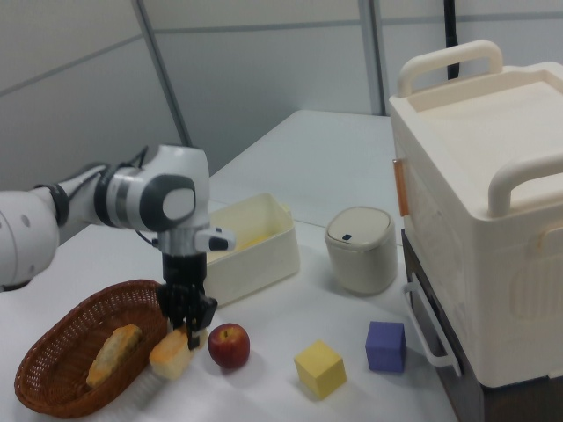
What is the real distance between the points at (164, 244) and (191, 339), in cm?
18.2
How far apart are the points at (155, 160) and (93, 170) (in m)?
0.097
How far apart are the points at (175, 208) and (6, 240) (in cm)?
27.4
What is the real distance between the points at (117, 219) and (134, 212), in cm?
4.1
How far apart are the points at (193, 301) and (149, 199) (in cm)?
22.4
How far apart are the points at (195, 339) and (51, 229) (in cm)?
39.8
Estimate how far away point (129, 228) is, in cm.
79.9
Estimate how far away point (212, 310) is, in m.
0.904
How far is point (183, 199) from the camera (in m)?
0.806
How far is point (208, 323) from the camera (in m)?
0.920
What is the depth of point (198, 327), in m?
0.906
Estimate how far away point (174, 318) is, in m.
0.947
